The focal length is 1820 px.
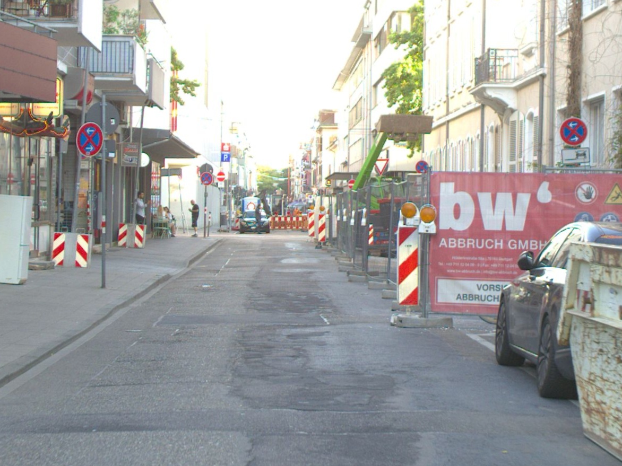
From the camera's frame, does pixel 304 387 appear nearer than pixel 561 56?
Yes

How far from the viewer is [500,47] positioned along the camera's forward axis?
58.4 m

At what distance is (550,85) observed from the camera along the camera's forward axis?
47378 mm

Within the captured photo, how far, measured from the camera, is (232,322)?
23.7 metres

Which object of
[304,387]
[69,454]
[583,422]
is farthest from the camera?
[304,387]

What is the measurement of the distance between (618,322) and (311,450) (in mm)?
2061

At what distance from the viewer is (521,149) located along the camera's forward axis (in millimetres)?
52380

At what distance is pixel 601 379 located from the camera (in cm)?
1182

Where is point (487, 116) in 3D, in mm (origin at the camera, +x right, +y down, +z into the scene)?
(6042, -3941, 62298)

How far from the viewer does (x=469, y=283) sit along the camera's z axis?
23.0 meters

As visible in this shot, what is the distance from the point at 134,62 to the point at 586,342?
3401 centimetres

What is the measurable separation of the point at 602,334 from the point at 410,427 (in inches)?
56.8

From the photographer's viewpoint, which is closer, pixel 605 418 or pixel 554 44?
pixel 605 418

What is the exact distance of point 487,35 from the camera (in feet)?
207

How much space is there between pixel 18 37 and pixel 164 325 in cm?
678

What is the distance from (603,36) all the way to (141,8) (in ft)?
47.0

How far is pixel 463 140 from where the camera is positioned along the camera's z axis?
69.6m

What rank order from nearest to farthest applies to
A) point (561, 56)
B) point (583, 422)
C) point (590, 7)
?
point (583, 422) < point (590, 7) < point (561, 56)

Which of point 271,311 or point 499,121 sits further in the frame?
point 499,121

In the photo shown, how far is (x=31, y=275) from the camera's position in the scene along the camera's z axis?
30611 millimetres

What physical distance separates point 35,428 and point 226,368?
4619 millimetres

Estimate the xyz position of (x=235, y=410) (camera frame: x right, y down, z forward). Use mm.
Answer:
(-554, 1292, 13287)

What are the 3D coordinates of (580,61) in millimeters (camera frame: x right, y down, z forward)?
(6417, -4069, 43448)
